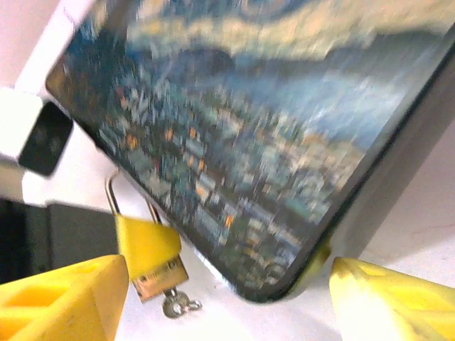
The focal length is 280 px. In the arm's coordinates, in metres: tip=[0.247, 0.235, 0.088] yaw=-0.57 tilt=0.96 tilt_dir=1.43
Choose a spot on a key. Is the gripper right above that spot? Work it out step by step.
Key: pixel (179, 305)
Where the gripper would land: (237, 271)
Gap right in the picture ≈ -0.064 m
Gap up in the picture ≈ -0.017 m
Picture right, in the arm's axes = (cos(yaw), sin(yaw)) = (cos(-0.57), sin(-0.57)) = (0.842, -0.540)
Picture up, in the arm's axes = (-sin(yaw), cos(yaw)) = (0.540, 0.842)
Move = gap right * picture right + gap up * picture up = -0.064 * (0.842, -0.540) + (-0.017) * (0.540, 0.842) = (-0.063, 0.020) m
New position = tip + move = (0.247, 0.235) + (-0.063, 0.020) = (0.184, 0.255) m
Distance to move = sqrt((-0.063)^2 + 0.020^2) = 0.066 m
Lined up (within 0.02 m)? 0.066 >= 0.02, so no
